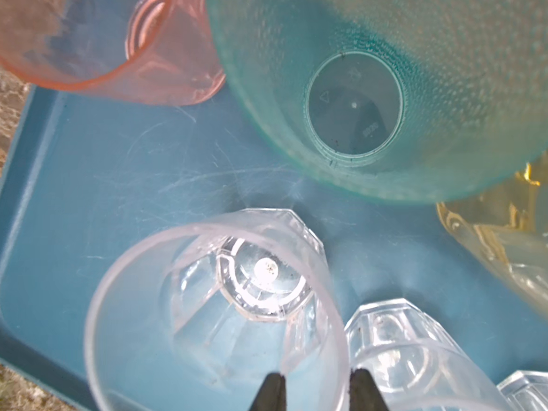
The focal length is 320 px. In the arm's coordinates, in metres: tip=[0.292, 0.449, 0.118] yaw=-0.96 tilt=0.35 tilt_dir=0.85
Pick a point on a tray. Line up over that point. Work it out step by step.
Tray: at (116, 170)
Spot straight below the gripper: (327, 289)
Error right in the image ≈ -0.124 m
Error up in the image ≈ 0.060 m
Image right, in the arm's axes = (cos(yaw), sin(yaw)) = (cos(-0.96), sin(-0.96)) = (0.574, -0.819)
Image up, in the arm's axes = (-sin(yaw), cos(yaw)) = (0.819, 0.574)
Move = error right · image right + error up · image up = -0.124 · (0.574, -0.819) + 0.060 · (0.819, 0.574) = (-0.022, 0.136) m
Target = tip + move = (0.292, 0.449) + (-0.022, 0.136) = (0.270, 0.585) m
Distance to move = √((-0.022)² + 0.136²) = 0.138 m
Lined up before the move (within 0.02 m)? 0.138 ≥ 0.02, so no
